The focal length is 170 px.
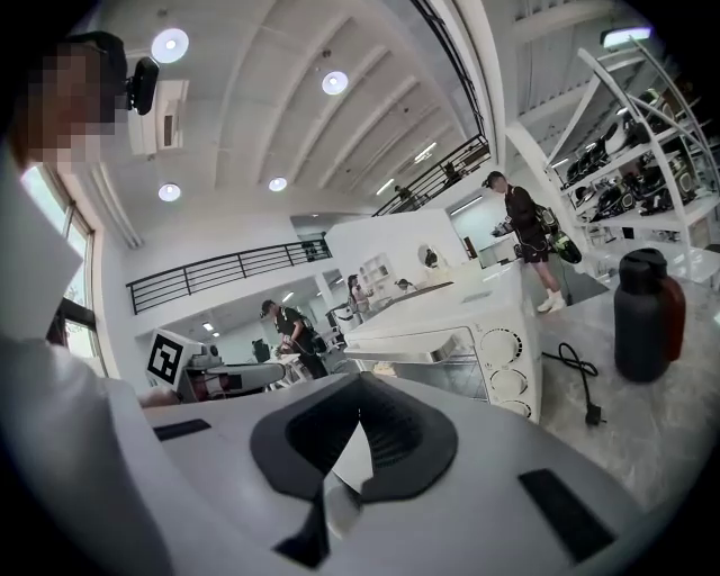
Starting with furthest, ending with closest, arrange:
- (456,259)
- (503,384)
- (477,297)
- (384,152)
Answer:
(384,152) > (456,259) > (477,297) > (503,384)

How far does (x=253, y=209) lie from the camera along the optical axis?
4374 mm

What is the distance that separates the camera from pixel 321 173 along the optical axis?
204.97 inches

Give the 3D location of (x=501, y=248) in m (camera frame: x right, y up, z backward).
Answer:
(3.628, 1.124, -3.623)

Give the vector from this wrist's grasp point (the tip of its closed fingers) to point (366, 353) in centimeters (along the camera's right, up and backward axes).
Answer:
(1.7, -7.9, -24.0)

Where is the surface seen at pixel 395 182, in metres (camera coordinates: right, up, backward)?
(1.249, 3.978, -5.562)

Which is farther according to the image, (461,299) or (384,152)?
(384,152)

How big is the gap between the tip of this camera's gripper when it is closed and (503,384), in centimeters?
21.9

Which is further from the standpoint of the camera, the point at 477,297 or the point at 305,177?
the point at 305,177

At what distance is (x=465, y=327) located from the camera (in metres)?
0.207

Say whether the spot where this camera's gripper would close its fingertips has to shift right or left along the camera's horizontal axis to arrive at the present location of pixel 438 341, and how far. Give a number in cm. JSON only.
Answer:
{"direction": "right", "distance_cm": 11.6}

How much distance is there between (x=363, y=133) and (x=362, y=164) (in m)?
1.380

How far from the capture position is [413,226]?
3.579 meters

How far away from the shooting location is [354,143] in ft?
13.736

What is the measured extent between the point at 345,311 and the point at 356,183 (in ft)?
16.576

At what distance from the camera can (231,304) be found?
3674 mm

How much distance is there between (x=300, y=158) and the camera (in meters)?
4.104

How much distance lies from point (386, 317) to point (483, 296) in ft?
0.807

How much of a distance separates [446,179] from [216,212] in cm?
634.6

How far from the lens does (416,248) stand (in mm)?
3650

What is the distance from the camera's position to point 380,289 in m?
4.418

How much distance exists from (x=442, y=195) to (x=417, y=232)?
140.5cm

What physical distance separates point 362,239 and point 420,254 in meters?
1.623

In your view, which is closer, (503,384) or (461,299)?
(503,384)

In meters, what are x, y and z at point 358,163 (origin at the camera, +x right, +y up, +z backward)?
(-0.105, 4.477, -5.152)

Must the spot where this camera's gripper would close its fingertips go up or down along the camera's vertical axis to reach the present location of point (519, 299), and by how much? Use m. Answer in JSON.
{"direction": "up", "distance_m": 0.043}

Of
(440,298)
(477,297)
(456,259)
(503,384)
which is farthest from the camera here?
(456,259)
